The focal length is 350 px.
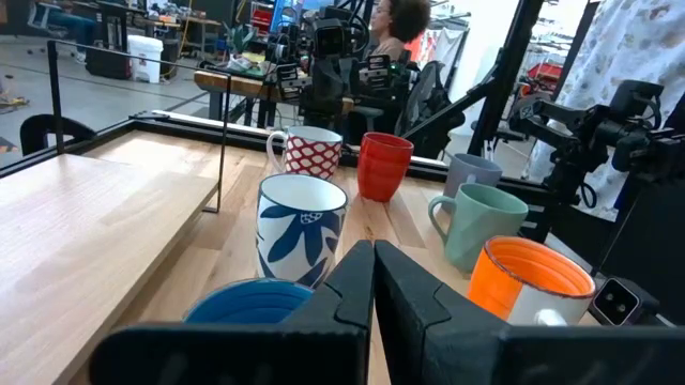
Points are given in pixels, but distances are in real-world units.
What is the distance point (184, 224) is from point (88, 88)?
4.82 metres

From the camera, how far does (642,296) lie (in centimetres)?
37.2

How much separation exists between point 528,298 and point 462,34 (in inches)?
163.88

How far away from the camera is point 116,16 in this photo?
4.25 metres

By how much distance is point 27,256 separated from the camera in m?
0.26

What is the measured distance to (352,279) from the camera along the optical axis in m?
0.08

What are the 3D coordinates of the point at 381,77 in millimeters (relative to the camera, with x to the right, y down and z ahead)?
(60, -196, 573)

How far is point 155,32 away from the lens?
170.84 inches

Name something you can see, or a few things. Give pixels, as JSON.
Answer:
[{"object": "blue mug", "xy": [252, 299]}]

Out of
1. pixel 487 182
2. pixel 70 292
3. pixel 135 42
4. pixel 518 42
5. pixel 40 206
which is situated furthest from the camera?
pixel 135 42

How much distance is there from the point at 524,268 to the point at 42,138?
0.71m

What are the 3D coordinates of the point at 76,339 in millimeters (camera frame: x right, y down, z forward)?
(-163, 88, 209)

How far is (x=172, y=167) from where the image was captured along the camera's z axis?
1.886 feet

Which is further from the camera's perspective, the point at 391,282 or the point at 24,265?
the point at 24,265

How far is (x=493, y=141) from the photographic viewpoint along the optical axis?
0.78 meters

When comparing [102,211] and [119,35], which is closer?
[102,211]

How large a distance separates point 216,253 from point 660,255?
5.852ft

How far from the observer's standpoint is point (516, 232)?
1.417 ft
